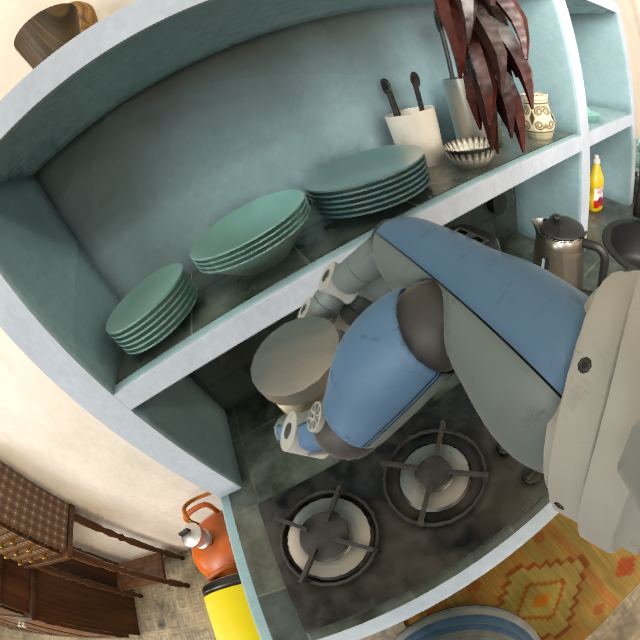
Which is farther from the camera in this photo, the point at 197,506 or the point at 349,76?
the point at 197,506

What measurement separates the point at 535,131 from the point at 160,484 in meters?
1.556

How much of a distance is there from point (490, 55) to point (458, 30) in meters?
0.042

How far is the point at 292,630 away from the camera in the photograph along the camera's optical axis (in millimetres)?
365

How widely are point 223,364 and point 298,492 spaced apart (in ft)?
1.187

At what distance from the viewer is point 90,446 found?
2.433 feet

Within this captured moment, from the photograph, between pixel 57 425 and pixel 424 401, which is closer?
pixel 424 401

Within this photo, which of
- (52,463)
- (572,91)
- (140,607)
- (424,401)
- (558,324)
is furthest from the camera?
(140,607)

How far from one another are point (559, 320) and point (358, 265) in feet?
0.516

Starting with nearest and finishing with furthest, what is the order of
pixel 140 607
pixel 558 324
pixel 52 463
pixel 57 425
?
pixel 558 324, pixel 57 425, pixel 52 463, pixel 140 607

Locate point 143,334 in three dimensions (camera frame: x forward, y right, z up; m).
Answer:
(0.423, -0.268, -0.022)

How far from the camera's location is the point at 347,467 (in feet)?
1.933

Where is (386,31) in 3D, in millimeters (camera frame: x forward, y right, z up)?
(473, 147, 638)

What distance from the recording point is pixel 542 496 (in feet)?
1.279

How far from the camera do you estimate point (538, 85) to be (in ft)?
1.641

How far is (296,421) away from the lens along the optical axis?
0.638 ft

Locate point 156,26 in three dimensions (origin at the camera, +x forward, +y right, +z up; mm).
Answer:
(202, -181, 324)

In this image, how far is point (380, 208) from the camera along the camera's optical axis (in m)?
0.450

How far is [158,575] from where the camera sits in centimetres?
102.4

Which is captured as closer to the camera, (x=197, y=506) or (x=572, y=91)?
(x=572, y=91)

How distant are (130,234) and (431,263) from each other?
604 mm

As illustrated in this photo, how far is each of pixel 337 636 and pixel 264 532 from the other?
26.8 cm

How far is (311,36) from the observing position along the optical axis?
443mm
